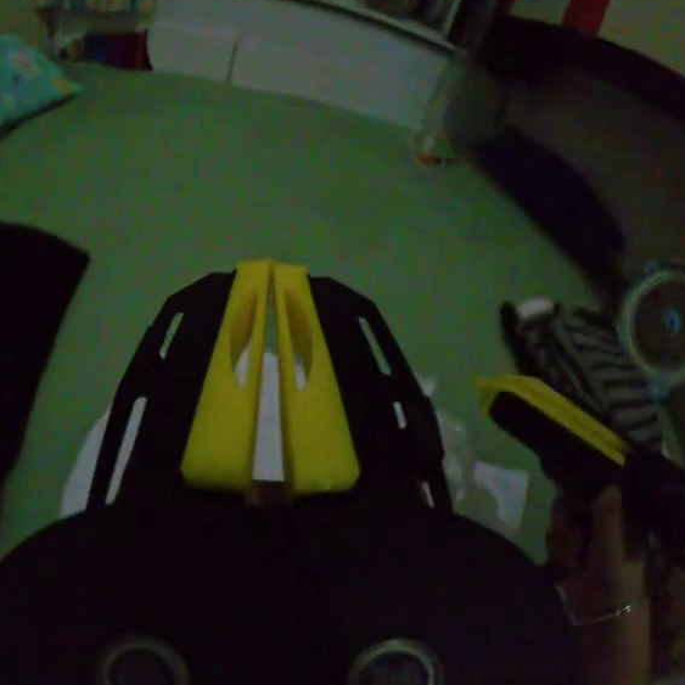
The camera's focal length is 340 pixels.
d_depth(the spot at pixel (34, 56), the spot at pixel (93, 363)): 18cm.
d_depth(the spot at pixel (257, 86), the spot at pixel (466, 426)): 82cm.
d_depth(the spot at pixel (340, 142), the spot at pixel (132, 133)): 41cm.
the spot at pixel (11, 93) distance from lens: 50cm.
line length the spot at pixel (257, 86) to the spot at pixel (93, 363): 164cm.
